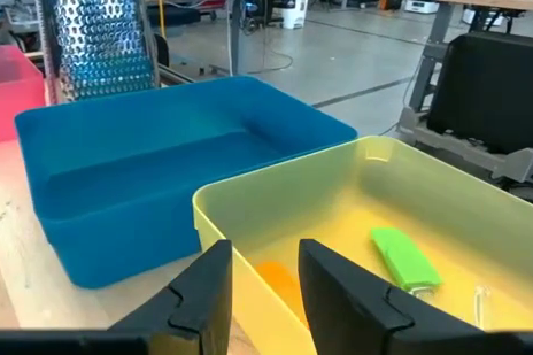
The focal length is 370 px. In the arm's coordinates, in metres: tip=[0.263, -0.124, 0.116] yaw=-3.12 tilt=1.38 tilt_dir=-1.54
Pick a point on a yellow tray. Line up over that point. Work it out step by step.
Yellow tray: pixel (368, 184)
Going straight down, the gripper lands: below the image
Gap right in the image ≈ 0.109 m
Gap up in the image ≈ 0.195 m
Image right, in the arm's axes = (cos(yaw), sin(yaw)) = (cos(-3.12), sin(-3.12)) = (-1.000, -0.022)
Image up, in the arm's axes = (-sin(yaw), cos(yaw)) = (0.022, -1.000)
Move = gap right × image right + gap up × image up = 0.109 × (-1.000, -0.022) + 0.195 × (0.022, -1.000) = (-0.105, -0.197) m
Goal = tip + move = (0.263, -0.124) + (-0.105, -0.197) = (0.158, -0.321) m
Distance to move = √((-0.105)² + (-0.197)²) = 0.223 m
Already lined up (within 0.02 m)? 0.223 ≥ 0.02, so no
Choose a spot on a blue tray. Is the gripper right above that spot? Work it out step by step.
Blue tray: pixel (123, 152)
Going straight down, the gripper lands: below the image
Gap right in the image ≈ -0.124 m
Gap up in the image ≈ 0.271 m
Image right, in the arm's axes = (cos(yaw), sin(yaw)) = (cos(-3.12), sin(-3.12)) = (-1.000, -0.022)
Image up, in the arm's axes = (-sin(yaw), cos(yaw)) = (0.022, -1.000)
Move = gap right × image right + gap up × image up = -0.124 × (-1.000, -0.022) + 0.271 × (0.022, -1.000) = (0.130, -0.268) m
Goal = tip + move = (0.263, -0.124) + (0.130, -0.268) = (0.393, -0.392) m
Distance to move = √(0.130² + (-0.268)²) = 0.298 m
Lined up (within 0.02 m)? 0.298 ≥ 0.02, so no
